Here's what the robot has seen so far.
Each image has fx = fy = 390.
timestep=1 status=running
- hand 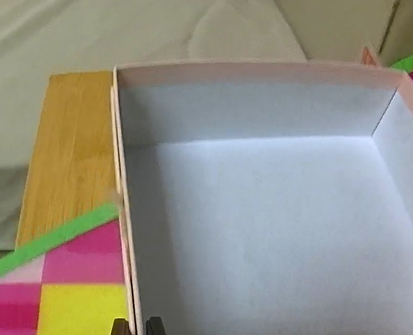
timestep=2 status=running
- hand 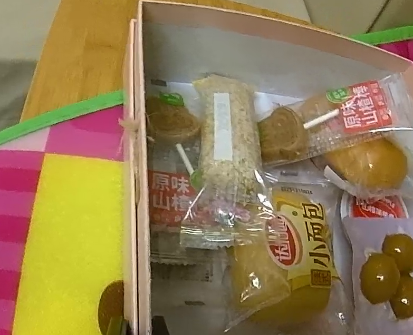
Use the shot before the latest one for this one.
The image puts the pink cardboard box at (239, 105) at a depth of 235 millimeters.
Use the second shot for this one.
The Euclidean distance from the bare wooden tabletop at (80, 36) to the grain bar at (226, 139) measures 143 millimeters.
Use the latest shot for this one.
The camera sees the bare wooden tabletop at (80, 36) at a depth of 262 millimeters.
